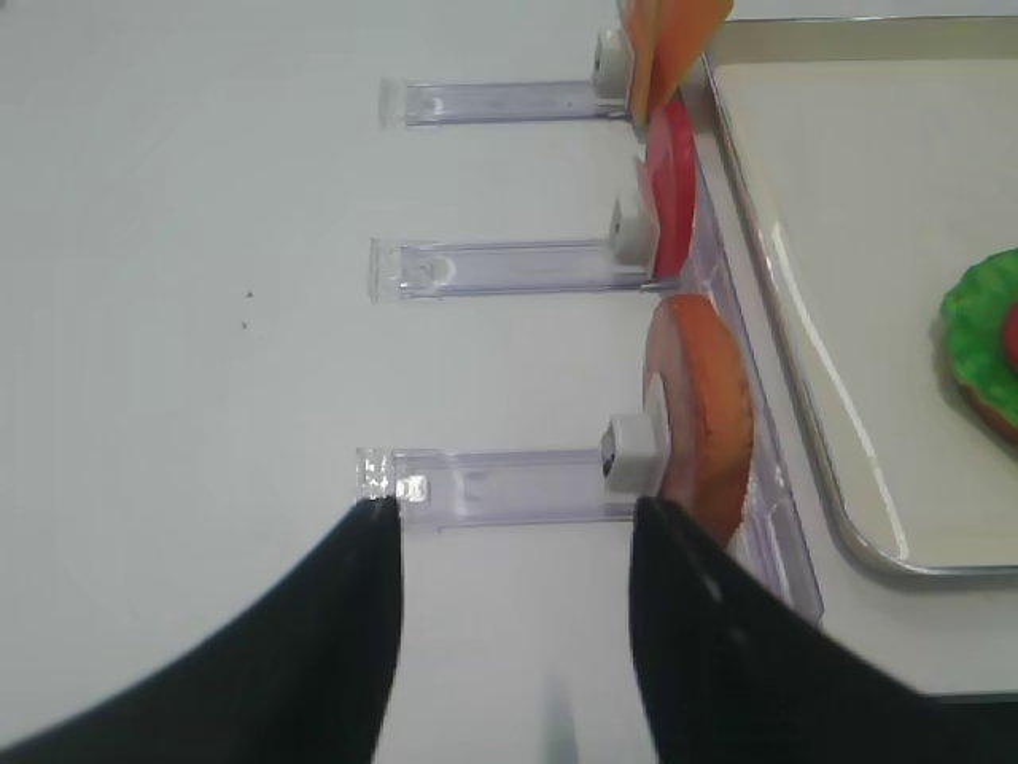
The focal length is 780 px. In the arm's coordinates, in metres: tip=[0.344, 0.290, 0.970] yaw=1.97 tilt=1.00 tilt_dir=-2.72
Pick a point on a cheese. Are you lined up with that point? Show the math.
Cheese: at (665, 40)
Spot straight below the gripper: (530, 747)
Offset right in the image ≈ 0.084 m
Offset up in the image ≈ 0.349 m
Image right, in the arm's axes = (cos(yaw), sin(yaw)) = (cos(1.97), sin(1.97)) = (-0.389, 0.921)
Image up, in the arm's axes = (-sin(yaw), cos(yaw)) = (-0.921, -0.389)
Move = offset right × image right + offset up × image up = 0.084 × (-0.389, 0.921) + 0.349 × (-0.921, -0.389) = (-0.354, -0.058) m
New position = tip + move = (0.344, 0.290) + (-0.354, -0.058) = (-0.010, 0.232) m
Distance to move = √((-0.354)² + (-0.058)²) = 0.359 m
Lined up (within 0.02 m)? 0.359 ≥ 0.02, so no
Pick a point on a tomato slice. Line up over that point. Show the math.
Tomato slice: at (672, 188)
Spot straight below the gripper: (530, 747)
Offset right in the image ≈ 0.068 m
Offset up in the image ≈ 0.212 m
Image right, in the arm's axes = (cos(yaw), sin(yaw)) = (cos(1.97), sin(1.97)) = (-0.389, 0.921)
Image up, in the arm's axes = (-sin(yaw), cos(yaw)) = (-0.921, -0.389)
Move = offset right × image right + offset up × image up = 0.068 × (-0.389, 0.921) + 0.212 × (-0.921, -0.389) = (-0.222, -0.020) m
New position = tip + move = (0.344, 0.290) + (-0.222, -0.020) = (0.122, 0.270) m
Distance to move = √((-0.222)² + (-0.020)²) = 0.223 m
Lined up already (within 0.02 m)? 0.223 ≥ 0.02, so no
